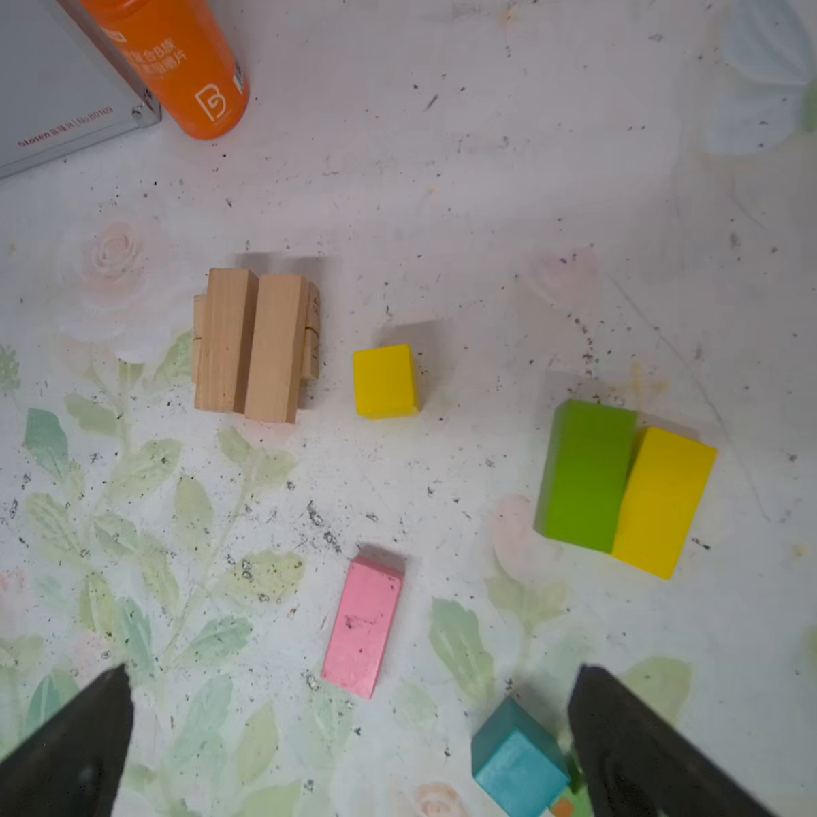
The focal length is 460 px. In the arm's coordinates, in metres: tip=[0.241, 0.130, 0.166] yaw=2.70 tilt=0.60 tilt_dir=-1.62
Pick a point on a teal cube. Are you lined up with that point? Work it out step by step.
Teal cube: at (517, 758)
Spot straight below the gripper: (421, 555)
Error right in the picture: about 0.044 m
Error up in the picture: about -0.077 m
Picture right, in the arm's axes = (cos(yaw), sin(yaw)) = (cos(2.70), sin(2.70)) = (-0.904, 0.427)
Picture up, in the arm's axes = (-sin(yaw), cos(yaw)) = (-0.427, -0.904)
Move = error right * picture right + error up * picture up = 0.044 * (-0.904, 0.427) + (-0.077) * (-0.427, -0.904) = (-0.007, 0.088) m
Target = tip + move = (0.241, 0.130) + (-0.007, 0.088) = (0.234, 0.218) m
Length of the move = sqrt((-0.007)^2 + 0.088^2) = 0.088 m
Lined up (within 0.02 m)? 0.088 >= 0.02, so no
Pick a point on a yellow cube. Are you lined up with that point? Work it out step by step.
Yellow cube: at (385, 367)
Spot straight below the gripper: (421, 555)
Error right in the picture: about -0.013 m
Error up in the picture: about 0.091 m
Picture right, in the arm's axes = (cos(yaw), sin(yaw)) = (cos(2.70), sin(2.70)) = (-0.904, 0.427)
Picture up, in the arm's axes = (-sin(yaw), cos(yaw)) = (-0.427, -0.904)
Move = error right * picture right + error up * picture up = -0.013 * (-0.904, 0.427) + 0.091 * (-0.427, -0.904) = (-0.027, -0.088) m
Target = tip + move = (0.241, 0.130) + (-0.027, -0.088) = (0.214, 0.042) m
Length of the move = sqrt((-0.027)^2 + (-0.088)^2) = 0.092 m
Lined up (within 0.02 m)? 0.092 >= 0.02, so no
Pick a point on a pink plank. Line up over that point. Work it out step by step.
Pink plank: at (372, 591)
Spot straight below the gripper: (421, 555)
Error right in the picture: about -0.024 m
Error up in the picture: about -0.015 m
Picture right, in the arm's axes = (cos(yaw), sin(yaw)) = (cos(2.70), sin(2.70)) = (-0.904, 0.427)
Picture up, in the arm's axes = (-sin(yaw), cos(yaw)) = (-0.427, -0.904)
Move = error right * picture right + error up * picture up = -0.024 * (-0.904, 0.427) + (-0.015) * (-0.427, -0.904) = (0.028, 0.003) m
Target = tip + move = (0.241, 0.130) + (0.028, 0.003) = (0.269, 0.133) m
Length of the move = sqrt(0.028^2 + 0.003^2) = 0.028 m
Lined up to begin with (within 0.02 m)? 0.028 >= 0.02, so no
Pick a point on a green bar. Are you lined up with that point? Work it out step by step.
Green bar: at (589, 452)
Spot straight below the gripper: (421, 555)
Error right in the picture: about 0.079 m
Error up in the picture: about 0.051 m
Picture right, in the arm's axes = (cos(yaw), sin(yaw)) = (cos(2.70), sin(2.70)) = (-0.904, 0.427)
Picture up, in the arm's axes = (-sin(yaw), cos(yaw)) = (-0.427, -0.904)
Move = error right * picture right + error up * picture up = 0.079 * (-0.904, 0.427) + 0.051 * (-0.427, -0.904) = (-0.093, -0.012) m
Target = tip + move = (0.241, 0.130) + (-0.093, -0.012) = (0.148, 0.118) m
Length of the move = sqrt((-0.093)^2 + (-0.012)^2) = 0.094 m
Lined up (within 0.02 m)? 0.094 >= 0.02, so no
